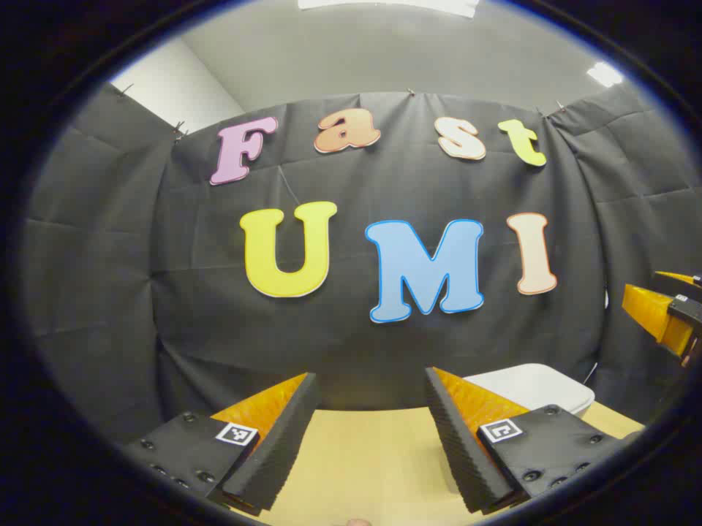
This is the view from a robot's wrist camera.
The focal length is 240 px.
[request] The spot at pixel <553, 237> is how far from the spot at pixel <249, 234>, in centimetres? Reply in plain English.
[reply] A string stretched from the spot at pixel <249, 234> to the spot at pixel <553, 237> would measure 93.3 centimetres.
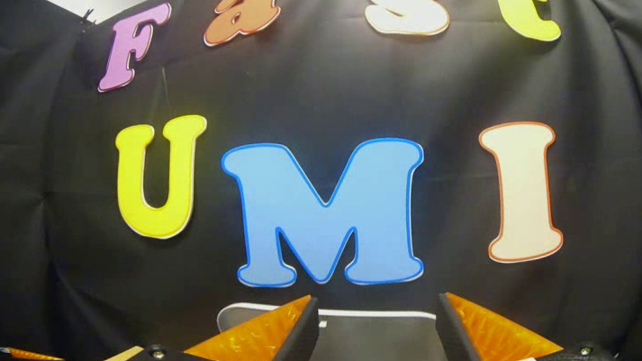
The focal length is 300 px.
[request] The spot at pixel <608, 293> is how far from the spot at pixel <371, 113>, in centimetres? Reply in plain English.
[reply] A string stretched from the spot at pixel <371, 113> to the spot at pixel <608, 293> would measure 69.0 centimetres.
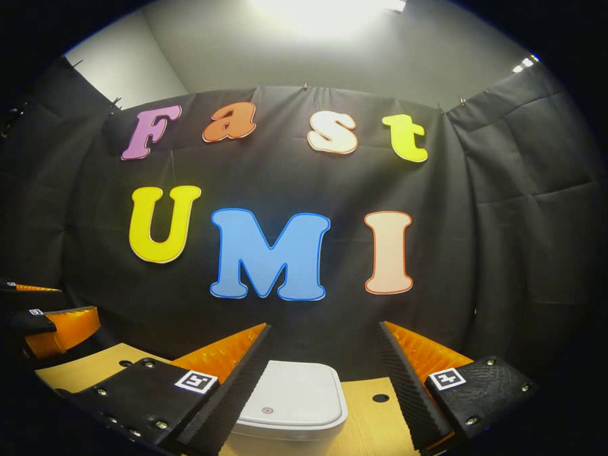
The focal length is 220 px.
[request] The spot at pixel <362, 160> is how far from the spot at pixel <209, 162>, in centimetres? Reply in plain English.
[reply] A string stretched from the spot at pixel <209, 162> to the spot at pixel <362, 160> would measure 50.5 centimetres.
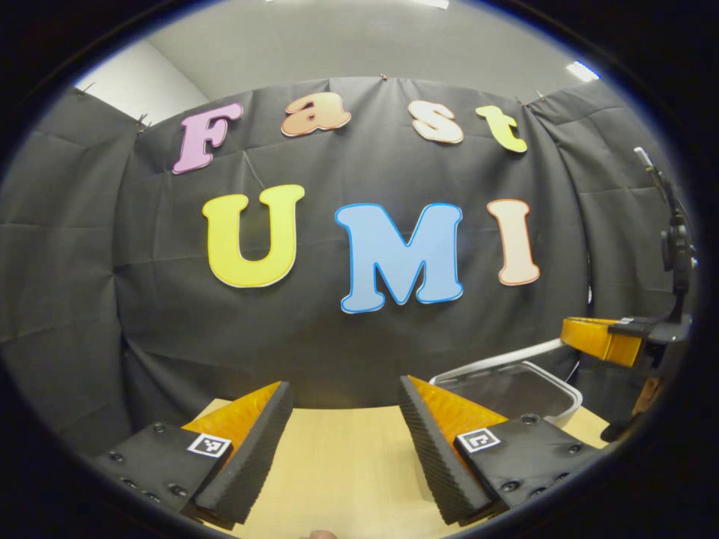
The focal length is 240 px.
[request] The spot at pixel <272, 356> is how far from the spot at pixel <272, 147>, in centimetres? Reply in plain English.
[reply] A string stretched from the spot at pixel <272, 147> to the spot at pixel <272, 356> would measure 84.4 centimetres.
